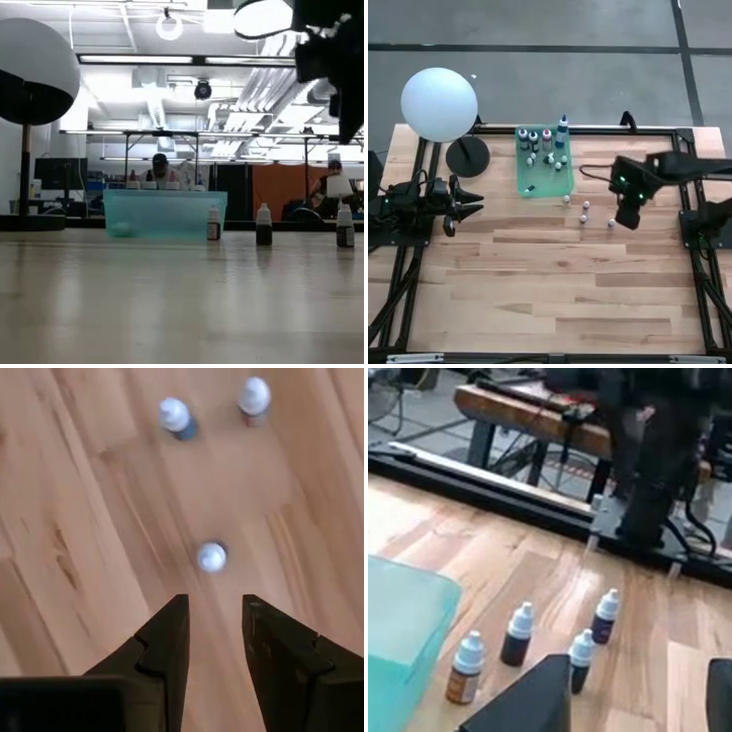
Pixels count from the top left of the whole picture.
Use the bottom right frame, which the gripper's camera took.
**So how far away from us is the point at <474, 472> in this picture? Roughly is fine.**
35 inches

**Depth difference? the point at <483, 499> vs. the point at <581, 370>. Roughly is fine.**
12 inches

**Tell me the distance from the camera to the point at <396, 522>. Roughly is fine.**
26 inches

**How do the point at <731, 721> and the point at <455, 540> compare, which is closer to the camera?**
The point at <731, 721>

**the depth at the point at <609, 631>? Roughly is fine.**
20 inches

**I'm wondering how far the point at <731, 721> is from the point at <455, 540>. Roughly is fine.**
23 inches

**Find the real distance, not the image one, between the point at <474, 472> and the point at <581, 370>. Roughly is fine.**
16 inches

